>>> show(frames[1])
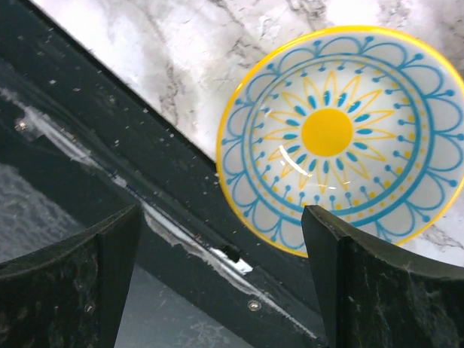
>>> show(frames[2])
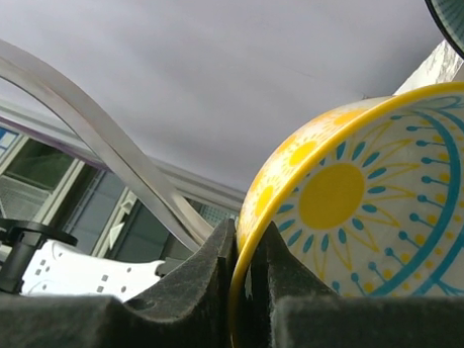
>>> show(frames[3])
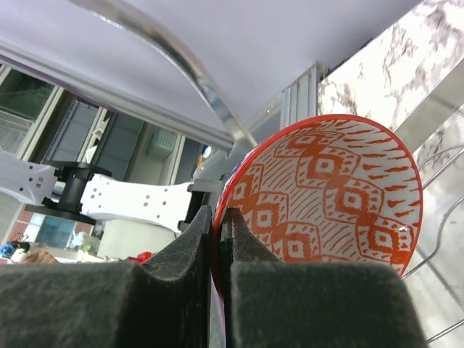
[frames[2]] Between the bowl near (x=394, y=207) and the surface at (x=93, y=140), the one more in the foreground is the bowl near (x=394, y=207).
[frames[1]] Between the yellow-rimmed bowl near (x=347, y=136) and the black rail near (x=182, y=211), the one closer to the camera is the yellow-rimmed bowl.
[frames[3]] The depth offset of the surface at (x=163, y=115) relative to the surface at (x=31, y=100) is -48.4 inches.
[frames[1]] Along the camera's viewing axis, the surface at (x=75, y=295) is 3.4 inches out.
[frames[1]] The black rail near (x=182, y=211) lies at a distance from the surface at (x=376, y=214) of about 5.5 inches.
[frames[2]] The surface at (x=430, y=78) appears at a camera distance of 13.4 inches.
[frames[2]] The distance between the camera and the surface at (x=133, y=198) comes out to 83.0 inches.
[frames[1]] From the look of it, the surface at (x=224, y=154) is 6.1 inches from the camera.
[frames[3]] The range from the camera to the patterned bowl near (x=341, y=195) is 6.8 inches.
